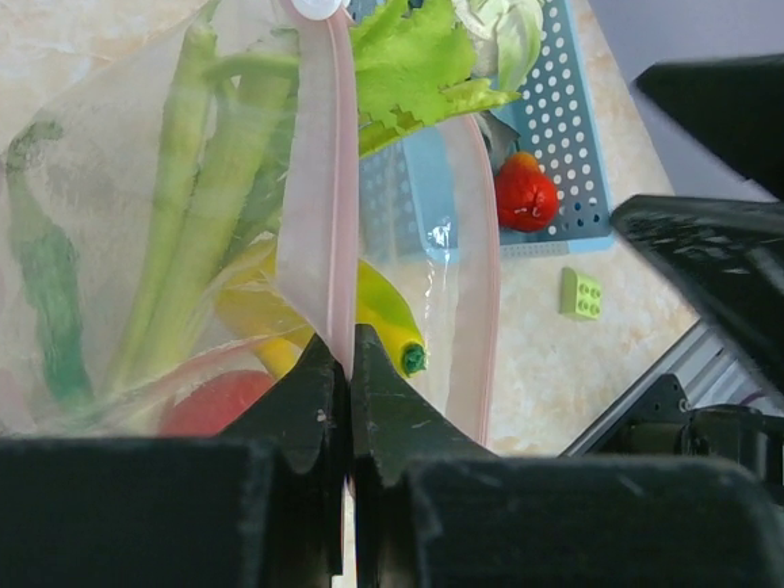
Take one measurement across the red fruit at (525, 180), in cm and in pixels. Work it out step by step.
Actual size ≈ 7.6 cm
Endpoints: (523, 152), (529, 231)
Size in pixels = √((529 - 523)² + (231 - 152)²) = 79 px
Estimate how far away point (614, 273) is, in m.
0.62
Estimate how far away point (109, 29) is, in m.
0.41
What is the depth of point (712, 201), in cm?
15.8
